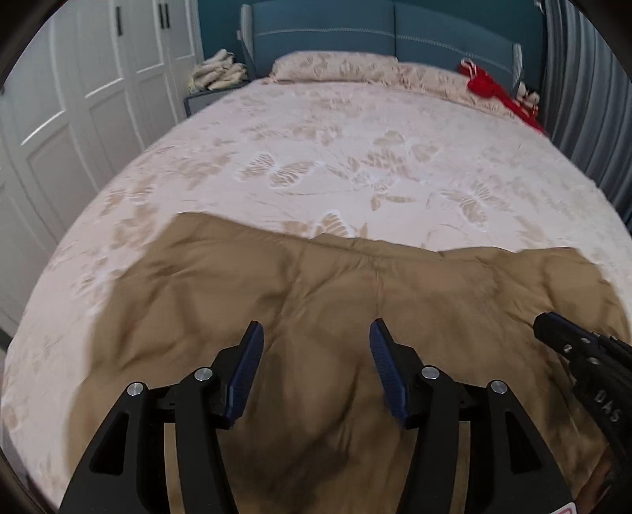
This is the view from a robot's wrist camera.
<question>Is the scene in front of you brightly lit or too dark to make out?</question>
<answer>Brightly lit</answer>
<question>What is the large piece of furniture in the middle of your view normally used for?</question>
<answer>It is normally used for sleeping or resting on.</answer>
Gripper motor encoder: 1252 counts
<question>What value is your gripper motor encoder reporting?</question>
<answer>My gripper motor encoder is reporting 1252 counts.</answer>
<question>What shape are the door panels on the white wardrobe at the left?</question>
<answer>The wardrobe's door panels are rectangular.</answer>
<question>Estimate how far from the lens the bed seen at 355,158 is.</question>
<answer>The bed seen at 355,158 sits about 38.1 cm away.</answer>
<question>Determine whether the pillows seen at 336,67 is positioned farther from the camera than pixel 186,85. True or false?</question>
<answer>false</answer>
